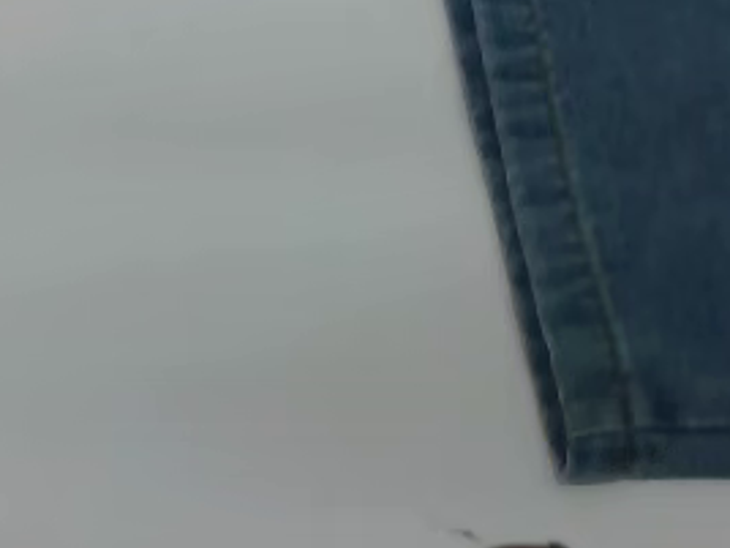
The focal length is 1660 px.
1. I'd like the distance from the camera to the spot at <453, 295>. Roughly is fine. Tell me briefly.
It's 42 cm away.
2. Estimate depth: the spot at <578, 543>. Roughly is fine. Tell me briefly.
38 cm, roughly.
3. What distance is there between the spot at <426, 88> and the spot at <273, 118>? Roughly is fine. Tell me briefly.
Around 4 cm.
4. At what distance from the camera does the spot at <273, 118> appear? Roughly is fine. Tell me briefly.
45 cm or so.
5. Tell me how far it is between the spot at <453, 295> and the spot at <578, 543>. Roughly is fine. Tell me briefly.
Estimated: 7 cm.
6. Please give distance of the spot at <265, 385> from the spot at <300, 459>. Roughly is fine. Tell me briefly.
Close to 2 cm.
